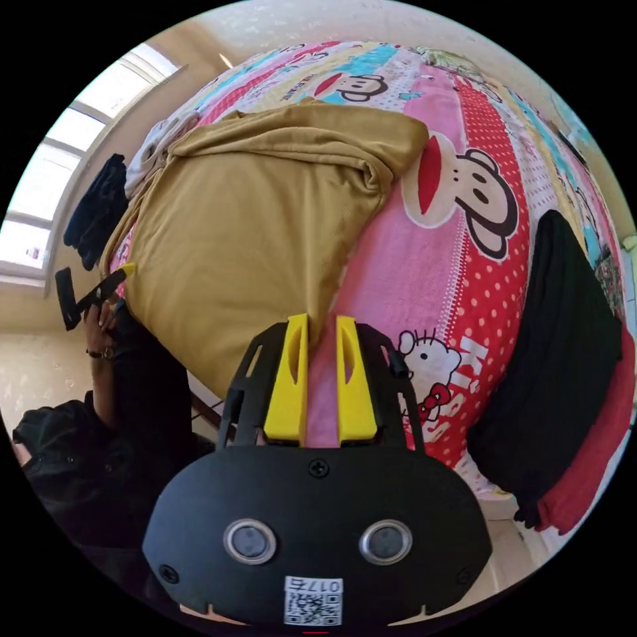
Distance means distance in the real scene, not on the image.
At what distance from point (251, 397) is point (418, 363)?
13.7cm

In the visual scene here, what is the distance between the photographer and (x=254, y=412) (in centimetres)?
6.4

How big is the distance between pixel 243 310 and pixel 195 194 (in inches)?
8.73

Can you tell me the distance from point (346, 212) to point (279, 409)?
0.175 m

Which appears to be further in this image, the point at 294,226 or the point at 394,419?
the point at 294,226

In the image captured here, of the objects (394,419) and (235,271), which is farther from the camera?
(235,271)

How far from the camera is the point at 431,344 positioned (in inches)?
5.68

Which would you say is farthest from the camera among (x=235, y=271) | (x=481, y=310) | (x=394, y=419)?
(x=235, y=271)

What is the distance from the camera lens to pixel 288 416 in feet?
0.210

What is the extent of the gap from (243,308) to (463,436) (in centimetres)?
27.2

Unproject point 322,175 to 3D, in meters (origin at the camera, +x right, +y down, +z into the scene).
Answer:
(0.005, -0.164, 0.167)

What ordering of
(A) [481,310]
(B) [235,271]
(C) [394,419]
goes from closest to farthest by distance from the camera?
(C) [394,419] < (A) [481,310] < (B) [235,271]

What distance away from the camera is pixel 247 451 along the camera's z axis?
4.7 cm

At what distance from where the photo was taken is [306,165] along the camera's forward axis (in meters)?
0.171

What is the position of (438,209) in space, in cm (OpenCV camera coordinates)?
(12.9, -12.2, 15.0)

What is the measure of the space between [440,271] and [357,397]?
0.148 metres

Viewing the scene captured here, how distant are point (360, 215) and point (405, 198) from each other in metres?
0.059

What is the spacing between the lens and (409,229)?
0.515 ft

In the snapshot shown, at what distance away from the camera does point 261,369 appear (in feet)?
0.267

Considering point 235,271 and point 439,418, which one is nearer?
point 439,418

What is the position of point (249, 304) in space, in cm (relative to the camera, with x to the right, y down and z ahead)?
(-7.1, -2.0, 18.2)

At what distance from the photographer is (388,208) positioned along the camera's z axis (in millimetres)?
163

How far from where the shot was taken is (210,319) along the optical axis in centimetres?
19.2
